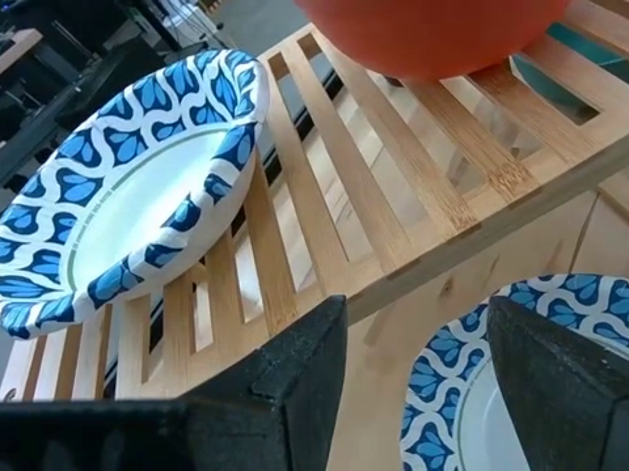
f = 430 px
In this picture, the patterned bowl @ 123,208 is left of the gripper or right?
left
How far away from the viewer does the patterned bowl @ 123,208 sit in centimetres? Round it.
about 27 cm
